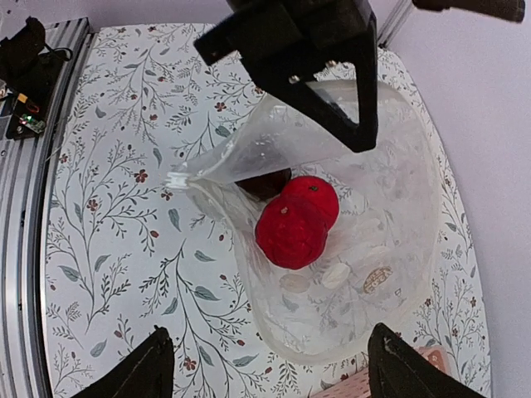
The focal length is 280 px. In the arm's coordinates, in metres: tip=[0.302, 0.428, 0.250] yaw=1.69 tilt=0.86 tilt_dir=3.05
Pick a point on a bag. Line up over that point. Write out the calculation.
Bag: pixel (366, 249)
Going straight down, the gripper lands at: (223, 318)
Error right in the picture ≈ 0.192 m
Error up in the picture ≈ 0.086 m
Picture right, in the arm's axes = (cos(yaw), sin(yaw)) = (cos(1.69), sin(1.69)) = (-0.119, 0.993)
Picture up, in the arm's axes = (-sin(yaw), cos(yaw)) = (-0.993, -0.119)
Move = error right · picture right + error up · picture up = 0.192 · (-0.119, 0.993) + 0.086 · (-0.993, -0.119) = (-0.108, 0.180) m
New position = tip + move = (0.302, 0.428) + (-0.108, 0.180) = (0.194, 0.608) m
Length of the move = √((-0.108)² + 0.180²) = 0.210 m
Lined up already (within 0.02 m)? 0.210 ≥ 0.02, so no
